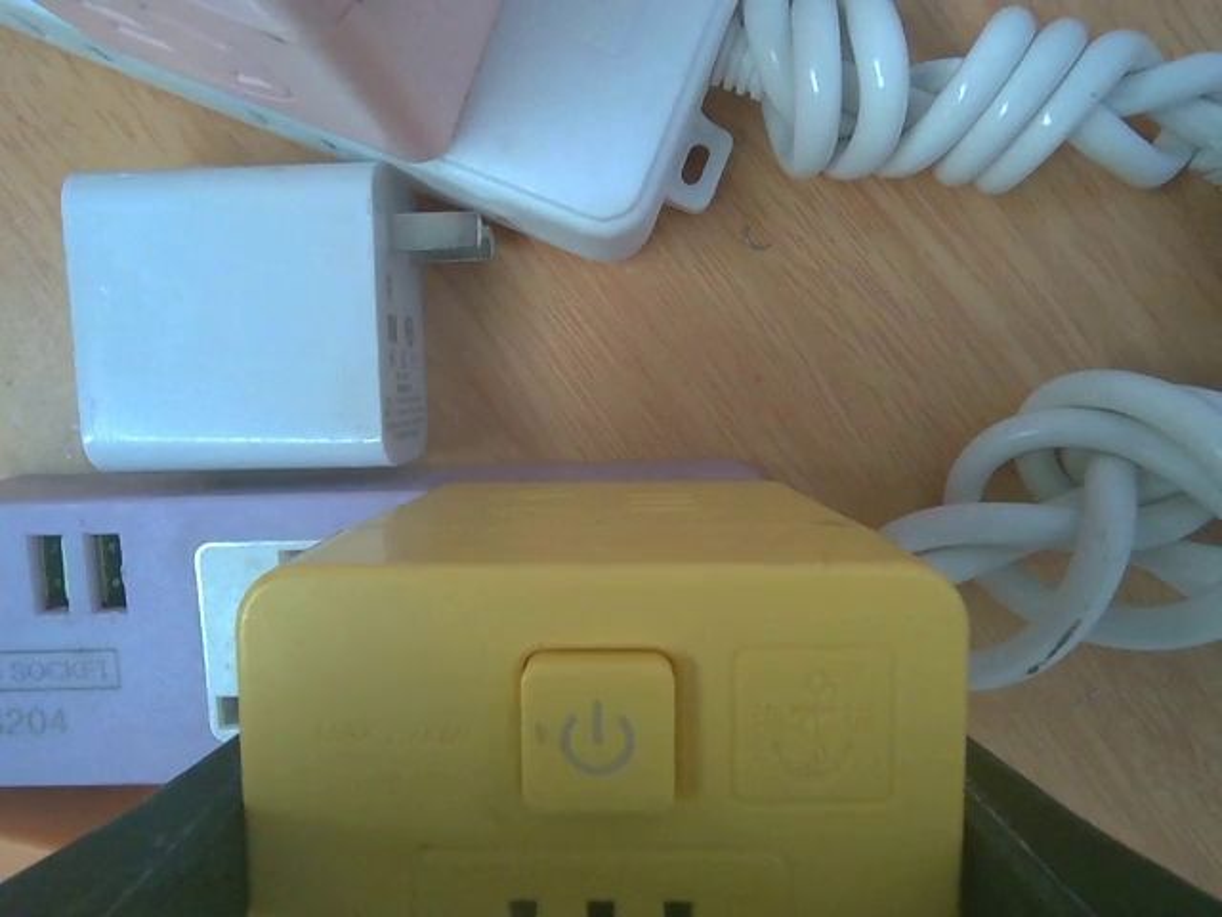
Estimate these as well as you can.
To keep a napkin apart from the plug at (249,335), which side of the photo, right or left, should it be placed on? right
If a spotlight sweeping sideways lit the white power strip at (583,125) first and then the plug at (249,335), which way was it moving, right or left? left
